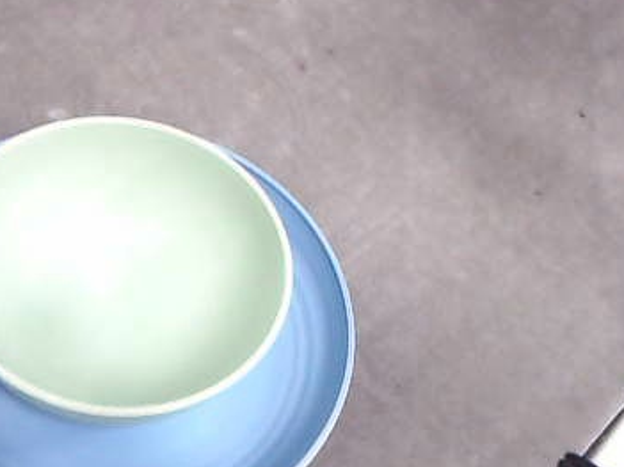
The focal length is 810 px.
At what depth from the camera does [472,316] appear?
0.416m

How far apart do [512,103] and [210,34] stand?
0.190 metres

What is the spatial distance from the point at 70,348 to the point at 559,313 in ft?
0.825

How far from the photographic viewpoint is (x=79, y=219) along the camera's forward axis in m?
0.368

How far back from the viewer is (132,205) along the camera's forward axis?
0.373m

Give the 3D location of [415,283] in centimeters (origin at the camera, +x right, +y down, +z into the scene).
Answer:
(5.3, 2.6, 41.8)

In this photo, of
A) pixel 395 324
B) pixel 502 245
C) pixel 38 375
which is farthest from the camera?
pixel 502 245

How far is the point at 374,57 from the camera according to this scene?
50.3 centimetres

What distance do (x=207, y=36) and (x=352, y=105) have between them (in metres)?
0.094

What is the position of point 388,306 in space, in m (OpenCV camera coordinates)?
(0.038, 0.037, 0.406)

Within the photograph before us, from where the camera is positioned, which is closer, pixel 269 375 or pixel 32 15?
pixel 269 375

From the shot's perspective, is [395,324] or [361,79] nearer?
[395,324]

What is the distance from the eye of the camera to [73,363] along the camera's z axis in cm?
33.3

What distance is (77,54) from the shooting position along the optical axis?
44.0cm

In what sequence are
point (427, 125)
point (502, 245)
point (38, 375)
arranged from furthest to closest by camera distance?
point (427, 125) > point (502, 245) > point (38, 375)

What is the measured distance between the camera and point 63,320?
0.345 meters

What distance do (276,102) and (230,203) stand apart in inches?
4.45

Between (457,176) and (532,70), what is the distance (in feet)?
0.386

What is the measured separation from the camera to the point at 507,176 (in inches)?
18.84

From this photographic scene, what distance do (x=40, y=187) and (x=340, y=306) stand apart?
145mm

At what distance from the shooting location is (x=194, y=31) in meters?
0.474

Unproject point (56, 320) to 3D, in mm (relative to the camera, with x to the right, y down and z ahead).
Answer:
(-111, 38, 343)

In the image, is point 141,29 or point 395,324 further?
point 141,29
